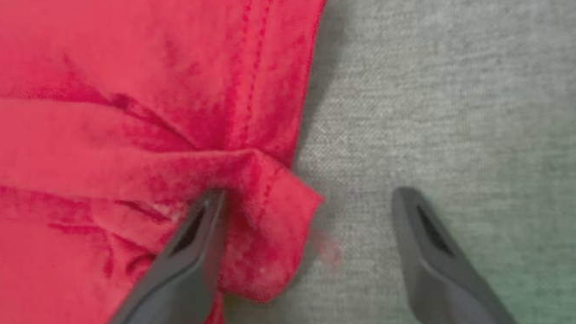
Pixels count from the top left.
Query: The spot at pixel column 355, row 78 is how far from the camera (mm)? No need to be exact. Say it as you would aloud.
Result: One hundred two millimetres
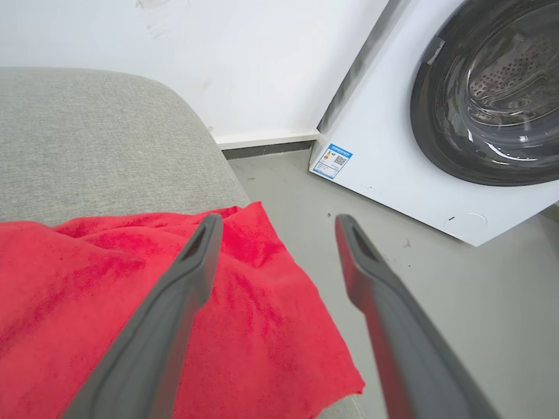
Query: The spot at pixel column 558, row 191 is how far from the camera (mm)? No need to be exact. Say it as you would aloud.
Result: Seven hundred two millimetres
